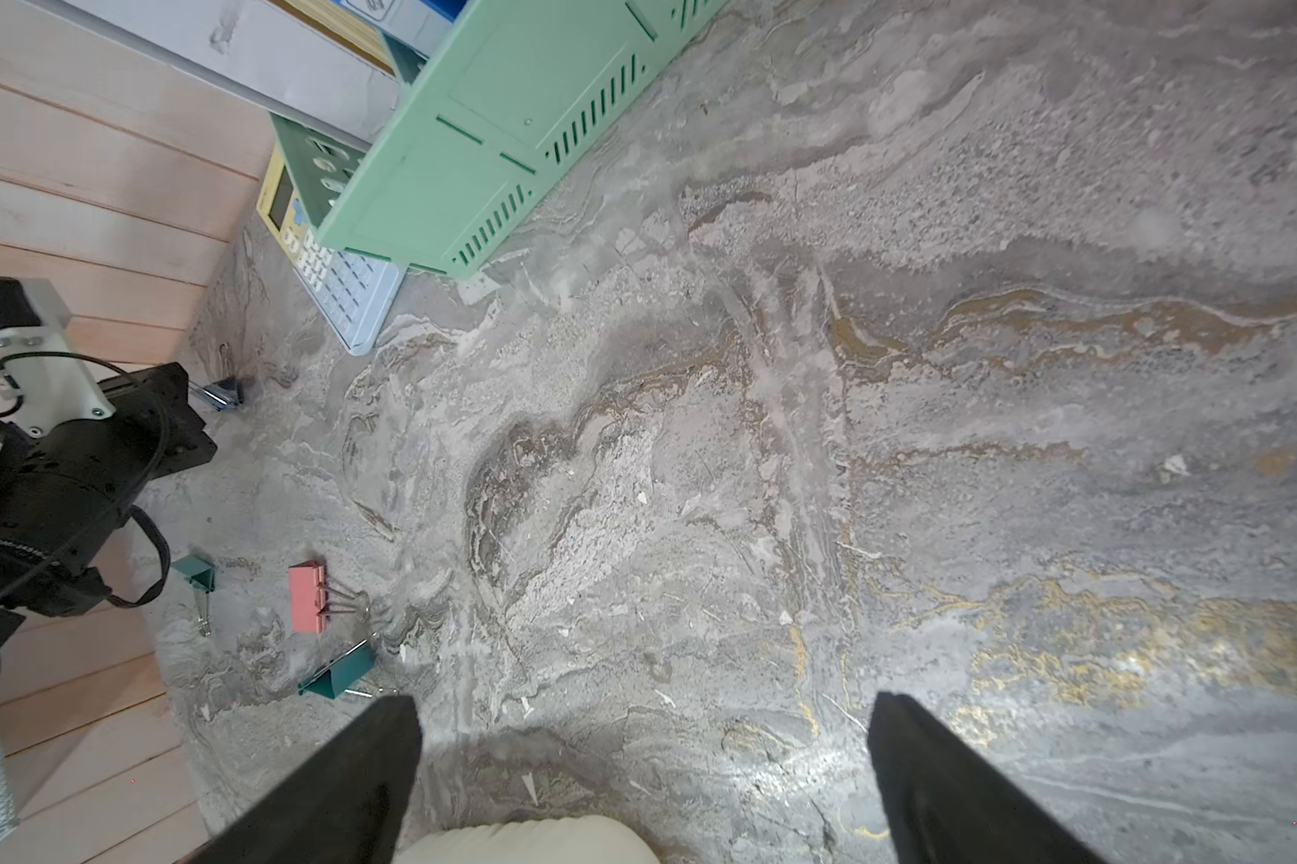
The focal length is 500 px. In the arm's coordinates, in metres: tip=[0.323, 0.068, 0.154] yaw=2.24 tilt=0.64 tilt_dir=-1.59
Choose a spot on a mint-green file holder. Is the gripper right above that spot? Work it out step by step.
Mint-green file holder: at (536, 72)
Where the gripper would land: (813, 541)
Gap right in the image ≈ -0.104 m
Gap up in the image ≈ 0.184 m
Image right, in the arm's axes = (cos(yaw), sin(yaw)) = (cos(2.24), sin(2.24)) = (-0.620, 0.784)
Image up, in the arm's axes = (-sin(yaw), cos(yaw)) = (-0.784, -0.620)
Move = gap right × image right + gap up × image up = -0.104 × (-0.620, 0.784) + 0.184 × (-0.784, -0.620) = (-0.080, -0.196) m
Target = tip + move = (0.323, 0.068) + (-0.080, -0.196) = (0.243, -0.128) m
Length of the move = √((-0.080)² + (-0.196)²) = 0.212 m
Lined up (within 0.02 m)? 0.212 ≥ 0.02, so no
